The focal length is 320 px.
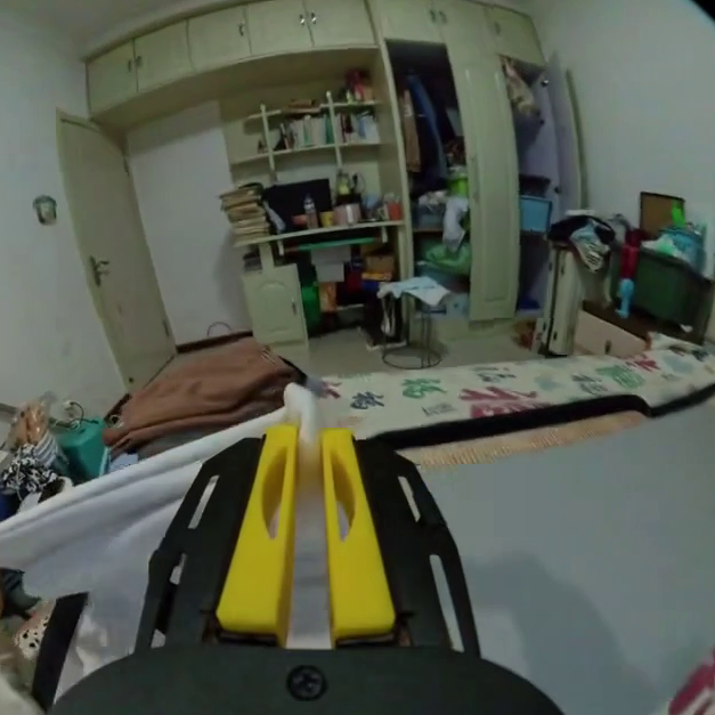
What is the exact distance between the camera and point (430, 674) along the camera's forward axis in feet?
0.118

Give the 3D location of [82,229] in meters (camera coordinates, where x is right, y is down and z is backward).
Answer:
(-2.454, -1.382, -2.282)

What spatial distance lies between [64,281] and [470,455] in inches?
123.99

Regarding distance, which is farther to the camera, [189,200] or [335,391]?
[189,200]

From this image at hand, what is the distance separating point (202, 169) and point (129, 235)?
1132 millimetres

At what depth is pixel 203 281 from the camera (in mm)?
3699

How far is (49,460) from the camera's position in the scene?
3.788 ft

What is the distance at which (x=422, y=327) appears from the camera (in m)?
3.350

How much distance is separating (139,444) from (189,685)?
2.613 feet

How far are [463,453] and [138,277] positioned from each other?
153.04 inches

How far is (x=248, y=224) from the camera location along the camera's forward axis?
9.635ft

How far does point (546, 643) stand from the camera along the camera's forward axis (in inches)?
11.53

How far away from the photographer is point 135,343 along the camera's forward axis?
9.915 feet

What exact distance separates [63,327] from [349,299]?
9.334 feet

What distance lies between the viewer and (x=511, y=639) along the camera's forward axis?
30.9cm

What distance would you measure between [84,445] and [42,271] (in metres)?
1.512

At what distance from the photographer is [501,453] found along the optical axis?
2.351 feet

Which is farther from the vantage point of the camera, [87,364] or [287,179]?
[287,179]

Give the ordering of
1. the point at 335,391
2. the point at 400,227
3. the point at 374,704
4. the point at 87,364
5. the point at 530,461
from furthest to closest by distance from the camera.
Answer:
the point at 400,227 > the point at 87,364 > the point at 335,391 > the point at 530,461 > the point at 374,704

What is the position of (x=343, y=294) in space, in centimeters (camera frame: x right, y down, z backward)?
(-14.1, -70.2, -364.9)

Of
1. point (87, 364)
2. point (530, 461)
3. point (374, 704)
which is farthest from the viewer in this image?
point (87, 364)

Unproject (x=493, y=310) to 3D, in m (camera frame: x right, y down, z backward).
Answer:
(1.481, -0.552, -3.476)
